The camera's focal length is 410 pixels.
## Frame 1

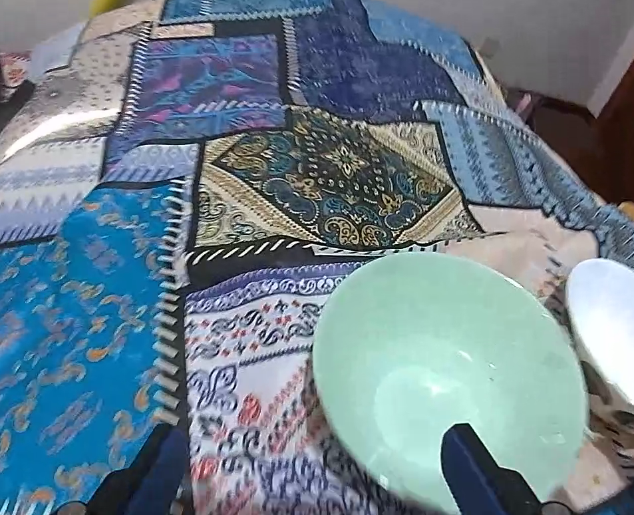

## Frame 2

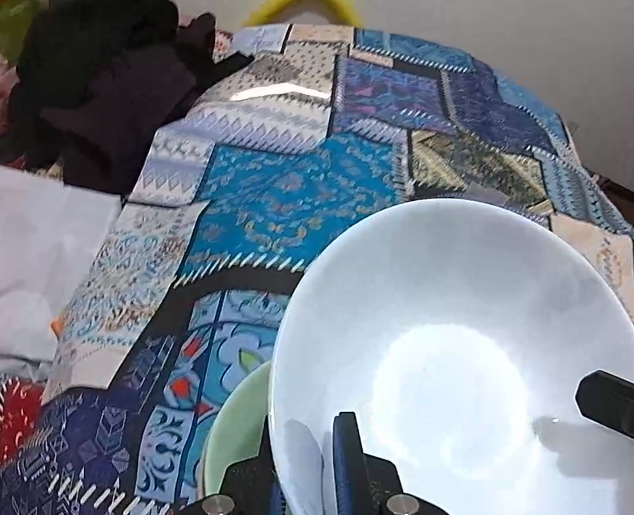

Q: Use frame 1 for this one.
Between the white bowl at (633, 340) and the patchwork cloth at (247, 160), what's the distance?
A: 34.7 centimeters.
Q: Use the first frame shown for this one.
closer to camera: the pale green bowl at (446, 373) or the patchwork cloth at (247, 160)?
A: The pale green bowl.
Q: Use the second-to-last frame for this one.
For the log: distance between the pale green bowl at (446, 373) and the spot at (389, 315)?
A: 5.2 centimeters.
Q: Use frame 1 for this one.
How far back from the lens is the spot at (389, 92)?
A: 44.0 centimeters.
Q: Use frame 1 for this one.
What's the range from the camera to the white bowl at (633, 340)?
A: 25.6 centimeters.
